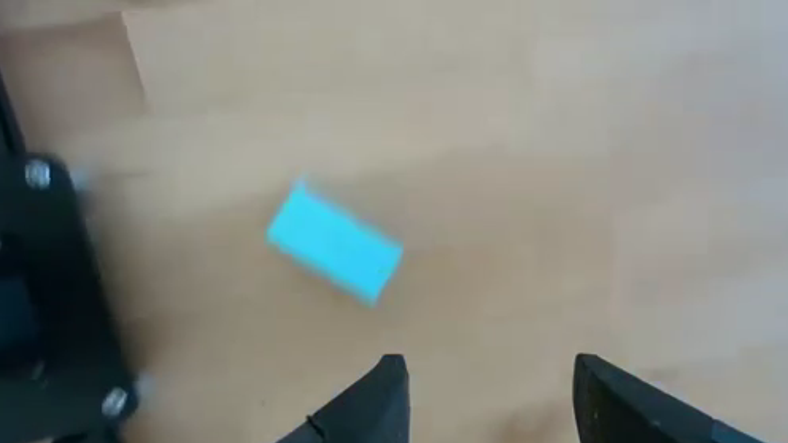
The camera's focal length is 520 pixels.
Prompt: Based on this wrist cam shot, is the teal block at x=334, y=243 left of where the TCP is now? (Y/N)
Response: Y

